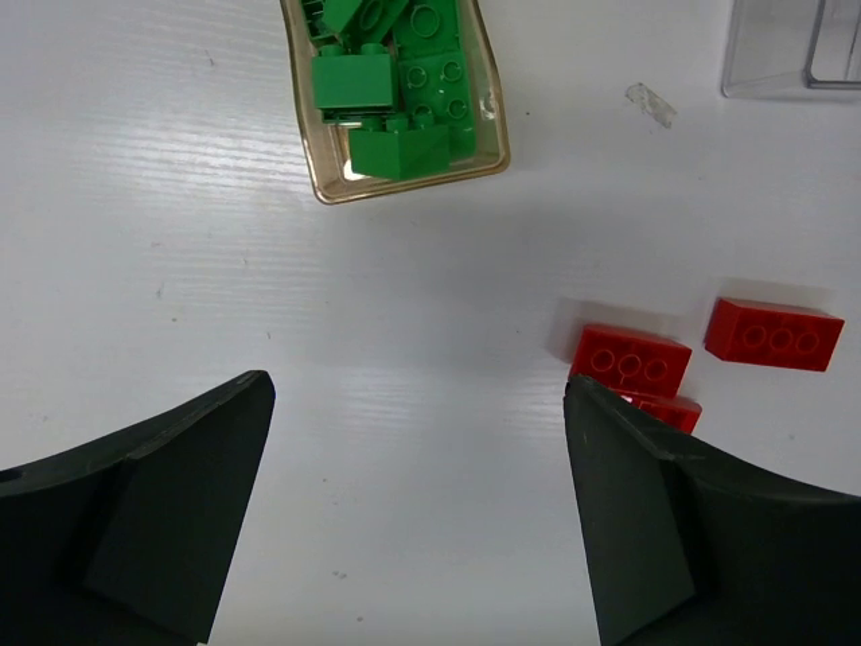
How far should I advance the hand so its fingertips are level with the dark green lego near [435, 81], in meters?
0.156 meters
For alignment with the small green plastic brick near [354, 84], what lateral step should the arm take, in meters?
Left by 0.025 meters
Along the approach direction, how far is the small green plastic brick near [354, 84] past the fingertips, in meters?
0.124 meters
